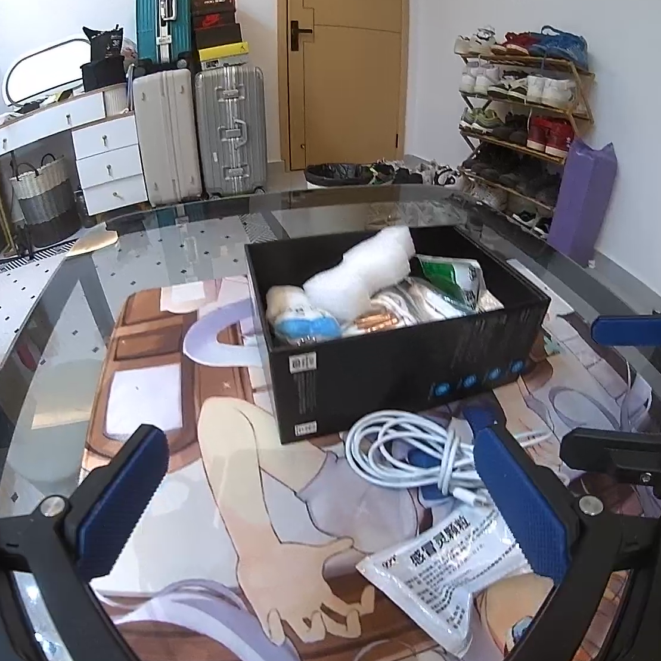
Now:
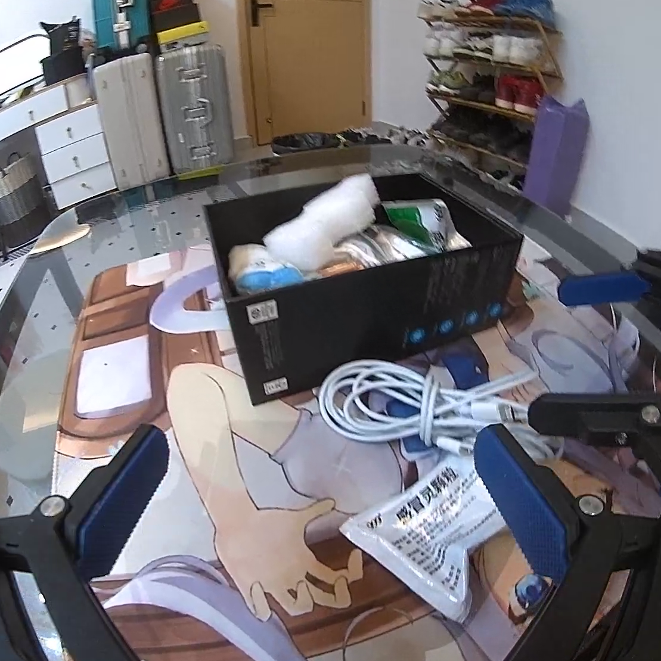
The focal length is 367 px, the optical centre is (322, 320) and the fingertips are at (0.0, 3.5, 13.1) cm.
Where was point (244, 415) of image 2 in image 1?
[273, 452]
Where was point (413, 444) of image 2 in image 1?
[431, 493]
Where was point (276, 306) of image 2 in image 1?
[316, 358]
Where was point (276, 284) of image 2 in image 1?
[315, 333]
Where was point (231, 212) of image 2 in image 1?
[272, 253]
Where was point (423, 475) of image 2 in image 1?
[438, 522]
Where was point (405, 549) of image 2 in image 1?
[415, 589]
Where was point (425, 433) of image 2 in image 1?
[443, 483]
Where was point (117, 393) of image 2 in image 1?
[148, 419]
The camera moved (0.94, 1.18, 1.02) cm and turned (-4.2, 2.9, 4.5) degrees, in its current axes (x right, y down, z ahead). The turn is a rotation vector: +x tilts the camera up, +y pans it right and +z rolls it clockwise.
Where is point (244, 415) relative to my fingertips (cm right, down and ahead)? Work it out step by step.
Same point in image 1: (273, 452)
Lens distortion: small
Without the rotation = (273, 452) rotated by (4.2, -2.9, -4.5) degrees = (265, 427)
Parallax in x = 265 - 244 = 21 px
Pixels from centre = 265 - 322 = -57 px
Depth = (focal length * move right - pixels from centre * move ahead) / parallax = (367 * 0.94 - (-57) * 1.02) / 21 = (344.98 - (-58.14)) / 21 = 403.12 / 21 = 19.2 cm
Right of the camera: about -4.3 cm
Down from the camera: about 5.1 cm
From the fingertips = (right, down, depth) - fingertips = (-4.3, 5.1, 19.2) - (0.0, 3.5, 13.1) = (-4.3, 1.6, 6.1) cm
Would the fingertips close on that exact spot? no
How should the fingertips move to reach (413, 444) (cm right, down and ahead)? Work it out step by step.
Same point in image 1: (431, 493)
Lens distortion: too large to triangulate
Estimated depth: about 17.7 cm
Right of the camera: about 4.7 cm
Down from the camera: about 6.4 cm
From the fingertips = (right, down, depth) - fingertips = (4.7, 6.4, 17.7) - (0.0, 3.5, 13.1) = (4.7, 2.9, 4.6) cm
Would the fingertips close on that exact spot? no
